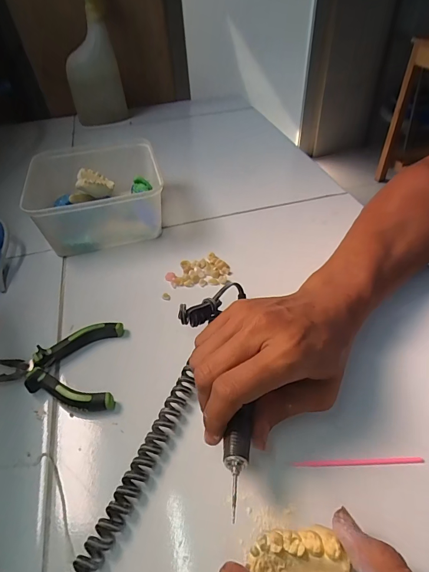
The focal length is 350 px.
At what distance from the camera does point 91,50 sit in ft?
1.938

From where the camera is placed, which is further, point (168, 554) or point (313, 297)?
point (313, 297)

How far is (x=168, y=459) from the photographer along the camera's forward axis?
255 millimetres

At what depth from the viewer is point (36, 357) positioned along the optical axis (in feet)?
0.999

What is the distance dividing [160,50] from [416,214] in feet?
1.892

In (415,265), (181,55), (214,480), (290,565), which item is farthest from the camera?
(181,55)

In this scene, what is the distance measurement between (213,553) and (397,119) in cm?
195.4

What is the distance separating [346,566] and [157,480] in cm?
12.7

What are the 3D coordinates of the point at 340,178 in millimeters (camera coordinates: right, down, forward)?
(694, -593, 1903)

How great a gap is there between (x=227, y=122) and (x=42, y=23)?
414mm

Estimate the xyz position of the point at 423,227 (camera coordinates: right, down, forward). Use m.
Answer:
(0.202, -0.056, 0.334)

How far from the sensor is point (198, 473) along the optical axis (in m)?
0.247

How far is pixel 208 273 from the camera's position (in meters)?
0.390

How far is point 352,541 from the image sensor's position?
0.186 metres

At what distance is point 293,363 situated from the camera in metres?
0.219

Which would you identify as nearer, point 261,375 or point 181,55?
point 261,375

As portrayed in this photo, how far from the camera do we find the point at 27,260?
0.416m

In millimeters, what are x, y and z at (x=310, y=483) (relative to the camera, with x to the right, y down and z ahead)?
(67, 137, 240)

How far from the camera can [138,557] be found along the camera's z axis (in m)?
0.217

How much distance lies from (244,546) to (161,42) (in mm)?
774

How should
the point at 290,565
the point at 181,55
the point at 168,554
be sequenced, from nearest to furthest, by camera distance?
1. the point at 290,565
2. the point at 168,554
3. the point at 181,55

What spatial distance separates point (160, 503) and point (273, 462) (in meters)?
0.083

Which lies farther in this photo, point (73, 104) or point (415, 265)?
point (73, 104)
